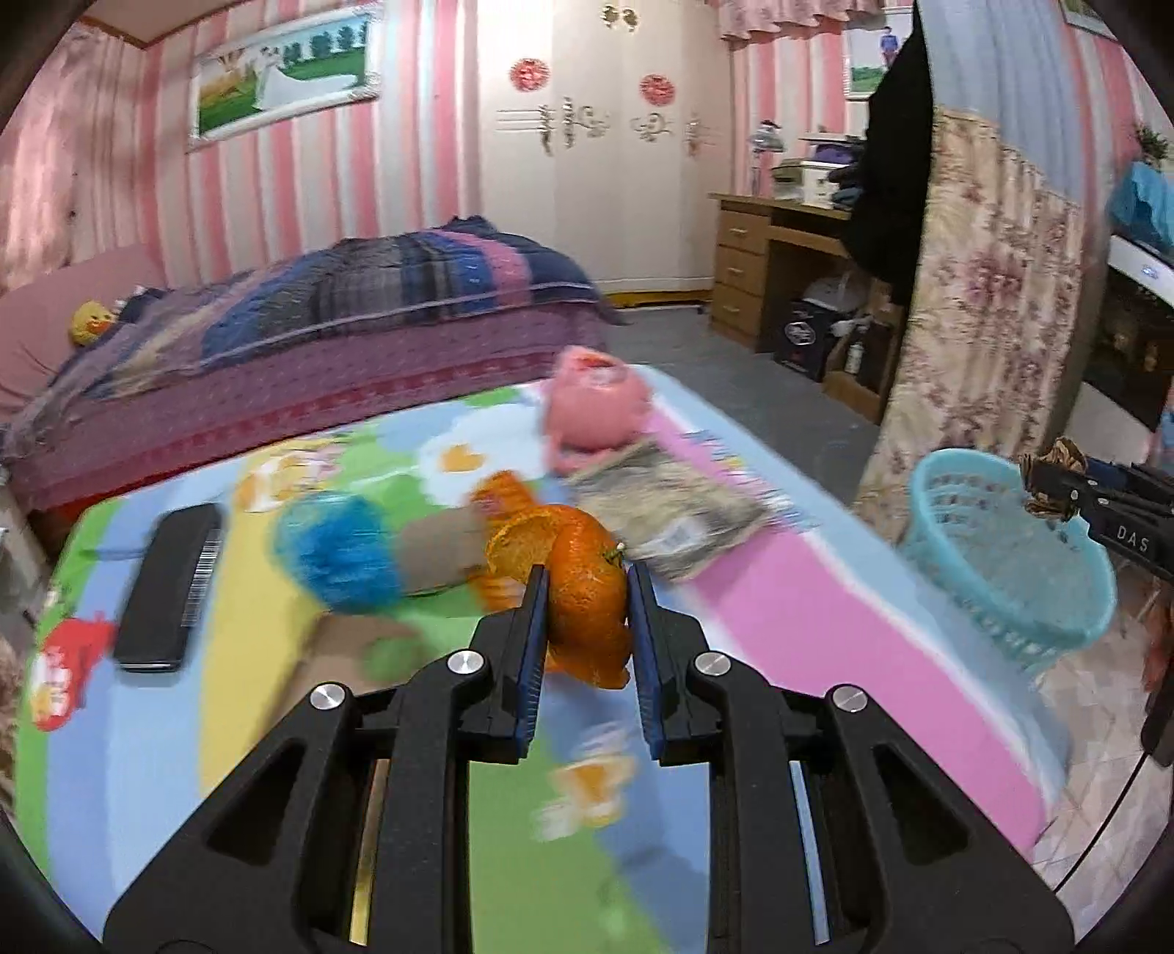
[request] At which pixel can you see the wooden desk, and how far away, in inches?
[reply] column 777, row 257, 68.8 inches
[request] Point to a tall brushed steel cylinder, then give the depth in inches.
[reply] not visible
[request] Check whether the camera can see a pink plush. Return a boolean.
[reply] true
